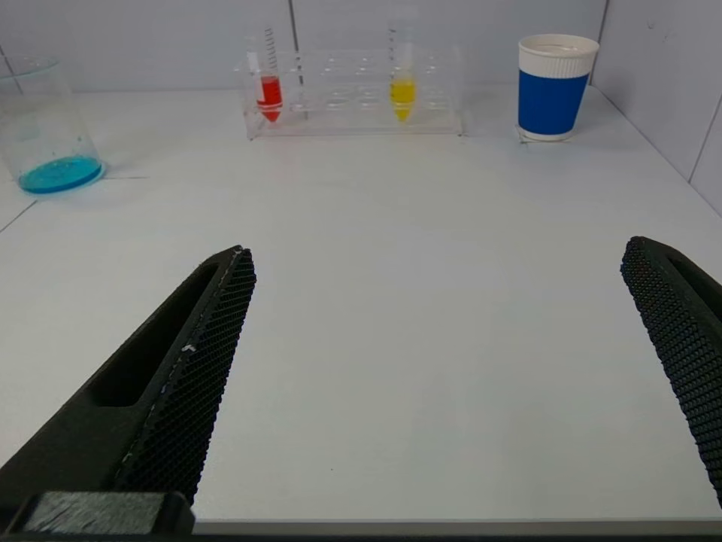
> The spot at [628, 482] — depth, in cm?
Depth: 20.3 centimeters.
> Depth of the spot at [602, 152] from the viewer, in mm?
I'd estimate 473 millimeters.
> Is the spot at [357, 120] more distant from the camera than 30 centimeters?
yes
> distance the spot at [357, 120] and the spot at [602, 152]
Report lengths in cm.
Straight line: 26.2 centimeters.
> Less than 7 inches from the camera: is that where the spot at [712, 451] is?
yes
